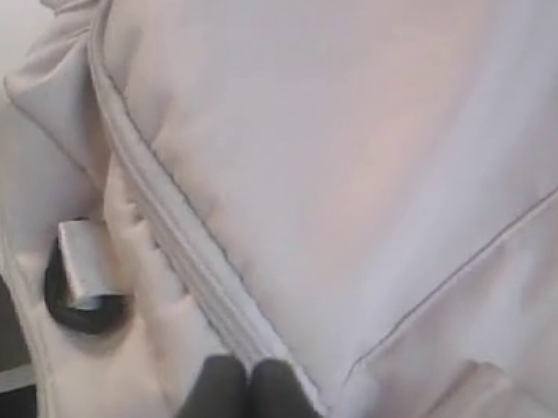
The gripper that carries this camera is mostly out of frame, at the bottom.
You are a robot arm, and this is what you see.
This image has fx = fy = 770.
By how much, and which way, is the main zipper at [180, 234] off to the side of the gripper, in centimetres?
Looks like 2.1cm to the left.
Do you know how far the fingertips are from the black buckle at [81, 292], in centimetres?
The black buckle at [81, 292] is 16.8cm away.
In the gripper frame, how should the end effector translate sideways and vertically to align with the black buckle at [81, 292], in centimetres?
It's 5.8cm to the left and 5.3cm down in the gripper's frame.
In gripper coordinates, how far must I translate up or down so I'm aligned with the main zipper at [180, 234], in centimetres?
In the tool frame, the vertical correction needed to align with the main zipper at [180, 234] is 2.6cm down.
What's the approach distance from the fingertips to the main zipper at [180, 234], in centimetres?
That'd be 13.7cm.
